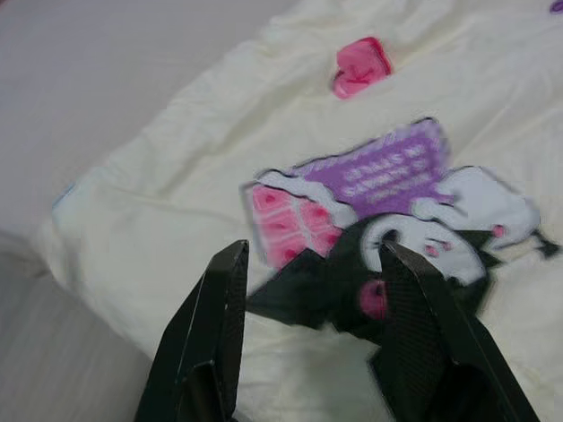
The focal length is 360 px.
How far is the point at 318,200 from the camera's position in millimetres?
329

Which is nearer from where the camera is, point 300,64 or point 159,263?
point 159,263

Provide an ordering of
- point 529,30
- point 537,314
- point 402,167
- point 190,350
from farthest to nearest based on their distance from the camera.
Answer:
point 529,30, point 402,167, point 537,314, point 190,350

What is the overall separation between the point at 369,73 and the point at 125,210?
27.9 cm

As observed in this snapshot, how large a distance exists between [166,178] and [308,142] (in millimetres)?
140

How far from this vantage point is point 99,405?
0.767 m

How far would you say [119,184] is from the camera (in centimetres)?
33.9

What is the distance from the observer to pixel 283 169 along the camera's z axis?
344mm

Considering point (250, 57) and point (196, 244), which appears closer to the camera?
point (196, 244)

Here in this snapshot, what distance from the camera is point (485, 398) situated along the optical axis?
6.6cm

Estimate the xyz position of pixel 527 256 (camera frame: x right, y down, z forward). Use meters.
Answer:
(0.195, 0.036, 0.290)

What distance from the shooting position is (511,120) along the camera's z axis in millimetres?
339

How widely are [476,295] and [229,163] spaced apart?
240 millimetres

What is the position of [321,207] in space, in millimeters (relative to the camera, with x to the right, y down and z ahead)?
(36, -3, 327)

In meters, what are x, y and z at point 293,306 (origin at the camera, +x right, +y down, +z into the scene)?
(0.010, 0.080, 0.307)

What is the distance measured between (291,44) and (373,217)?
0.218 meters

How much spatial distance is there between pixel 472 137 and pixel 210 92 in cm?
26.0

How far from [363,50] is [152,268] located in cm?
30.8

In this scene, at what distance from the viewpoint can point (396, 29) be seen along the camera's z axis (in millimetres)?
403

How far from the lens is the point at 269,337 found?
0.306 metres

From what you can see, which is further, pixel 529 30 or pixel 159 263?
pixel 529 30

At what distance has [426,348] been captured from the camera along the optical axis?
0.079 m

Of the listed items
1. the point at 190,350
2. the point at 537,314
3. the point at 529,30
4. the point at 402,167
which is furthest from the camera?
the point at 529,30
